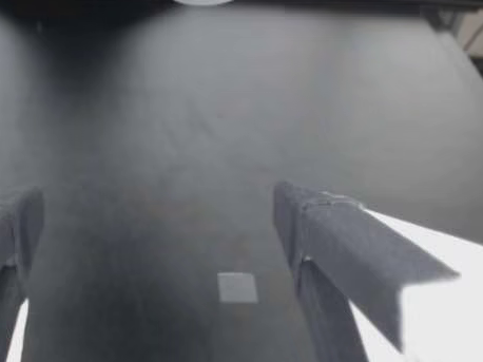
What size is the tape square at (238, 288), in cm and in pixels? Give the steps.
True size ≈ 1.9 cm
Endpoints: (218, 288), (256, 288)
Size in the image = 256 - 218 = 38 px
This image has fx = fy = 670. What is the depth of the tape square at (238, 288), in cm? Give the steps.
Depth = focal length · true size / size in the image = 670 · 1.9 / 38 = 33.5 cm
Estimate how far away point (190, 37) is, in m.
0.504
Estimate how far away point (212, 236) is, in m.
0.356
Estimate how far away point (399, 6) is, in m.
0.572
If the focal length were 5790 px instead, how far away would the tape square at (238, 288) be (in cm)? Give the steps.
Depth = focal length · true size / size in the image = 5790 · 1.9 / 38 = 289.5 cm
